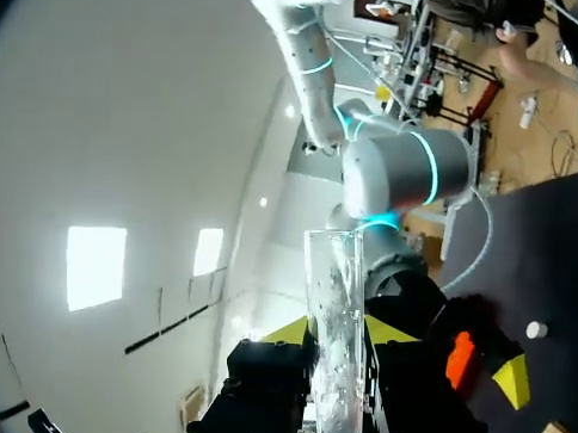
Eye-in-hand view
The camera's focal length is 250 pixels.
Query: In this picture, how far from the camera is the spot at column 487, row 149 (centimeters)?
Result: 156.2 centimeters
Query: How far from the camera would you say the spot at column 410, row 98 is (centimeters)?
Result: 192.6 centimeters
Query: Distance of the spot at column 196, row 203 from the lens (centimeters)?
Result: 273.2 centimeters
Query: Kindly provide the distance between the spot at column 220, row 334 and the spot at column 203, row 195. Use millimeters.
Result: 2399 millimeters
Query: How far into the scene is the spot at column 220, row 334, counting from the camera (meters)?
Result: 3.816 meters
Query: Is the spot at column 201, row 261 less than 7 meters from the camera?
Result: yes
